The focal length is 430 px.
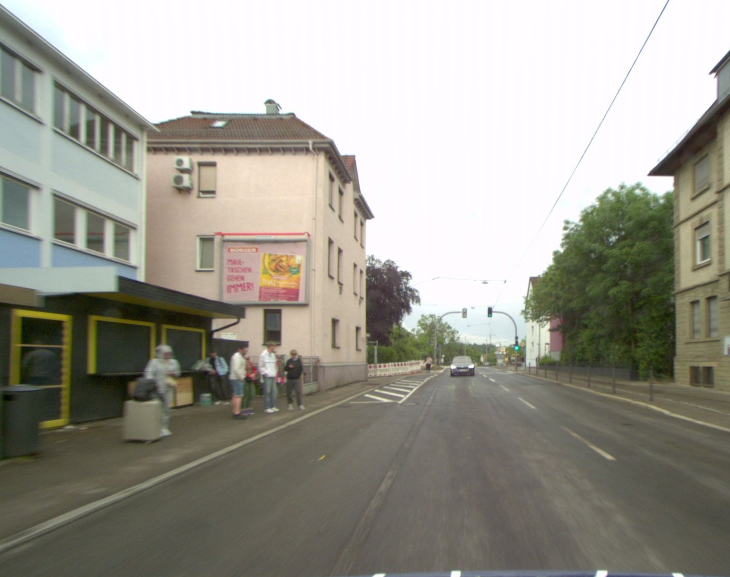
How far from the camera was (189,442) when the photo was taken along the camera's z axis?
880cm

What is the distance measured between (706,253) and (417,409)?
1539 centimetres

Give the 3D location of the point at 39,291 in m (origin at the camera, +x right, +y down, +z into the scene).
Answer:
(-6.12, 0.20, 10.09)

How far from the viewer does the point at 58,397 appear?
9.81 meters

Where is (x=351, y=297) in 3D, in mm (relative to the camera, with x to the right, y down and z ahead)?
(-480, 555, 24208)

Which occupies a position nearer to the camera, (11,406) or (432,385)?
(11,406)

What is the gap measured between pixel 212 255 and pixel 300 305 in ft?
23.0

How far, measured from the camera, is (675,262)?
1975 centimetres

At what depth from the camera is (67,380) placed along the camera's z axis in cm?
984

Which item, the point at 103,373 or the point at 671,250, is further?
the point at 671,250

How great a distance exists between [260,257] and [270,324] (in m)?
5.05

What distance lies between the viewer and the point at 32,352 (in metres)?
10.0

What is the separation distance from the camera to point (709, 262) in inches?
622

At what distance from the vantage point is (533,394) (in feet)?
50.4

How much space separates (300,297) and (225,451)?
11.7 meters

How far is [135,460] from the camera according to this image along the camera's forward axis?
7576 millimetres

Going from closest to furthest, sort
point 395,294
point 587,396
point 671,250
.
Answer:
point 587,396, point 671,250, point 395,294

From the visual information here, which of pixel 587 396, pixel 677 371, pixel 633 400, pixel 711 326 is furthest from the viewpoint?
pixel 677 371

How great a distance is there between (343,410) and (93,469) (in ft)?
23.6

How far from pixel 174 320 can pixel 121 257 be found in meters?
6.71

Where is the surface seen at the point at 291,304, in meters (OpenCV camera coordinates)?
(-2.85, 0.77, 19.43)

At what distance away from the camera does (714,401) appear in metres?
11.7

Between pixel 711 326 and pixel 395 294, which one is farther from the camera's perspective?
pixel 395 294
